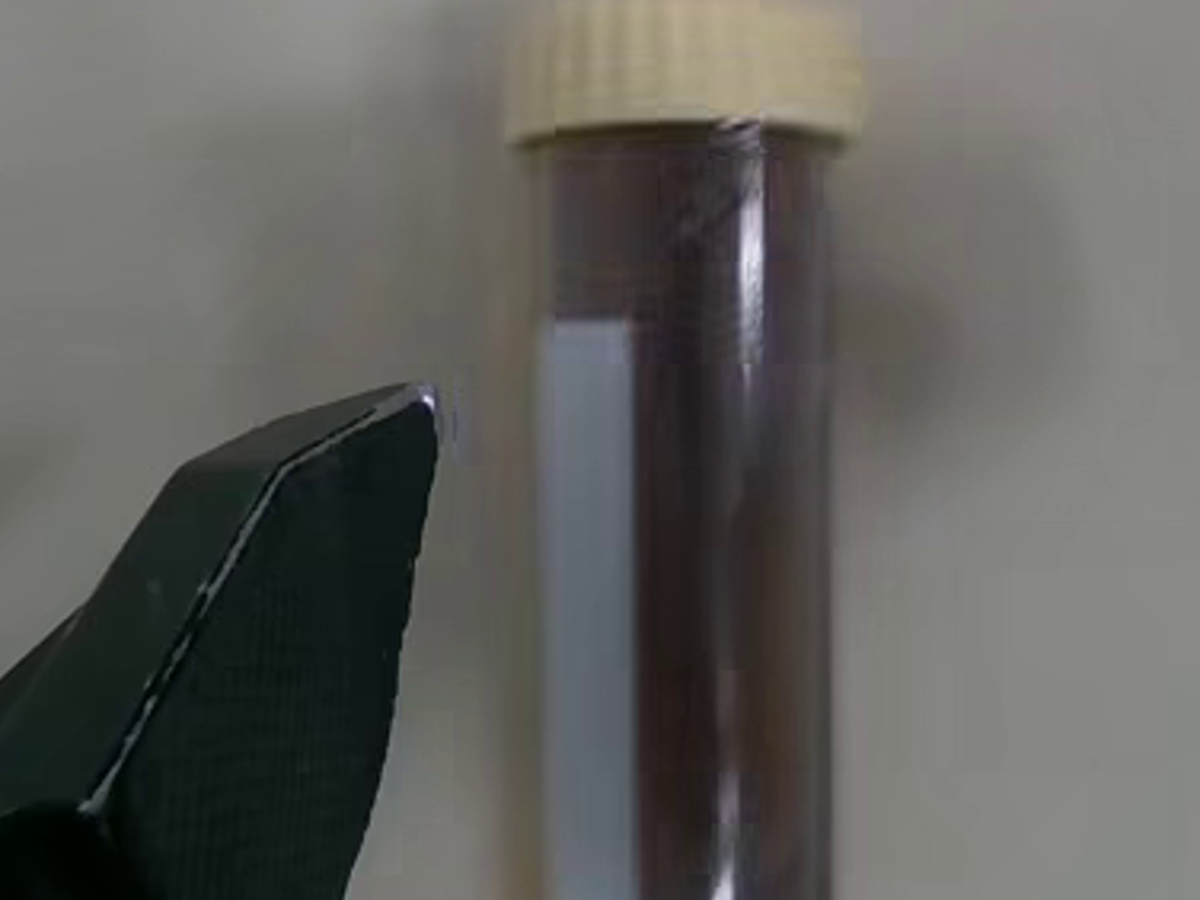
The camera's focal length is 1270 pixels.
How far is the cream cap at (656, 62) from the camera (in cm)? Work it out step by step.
Actual size: about 3.4 cm
Opposite edges: (511, 64), (859, 61)
Apparent size = sqrt((859 - 511)^2 + (64 - 61)^2) = 348 px
Distance from the camera = focal length * actual size / apparent size = 1270 * 3.4 / 348 = 12.4 cm
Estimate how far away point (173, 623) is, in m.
0.06
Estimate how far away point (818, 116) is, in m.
0.12
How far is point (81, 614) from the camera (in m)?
0.07
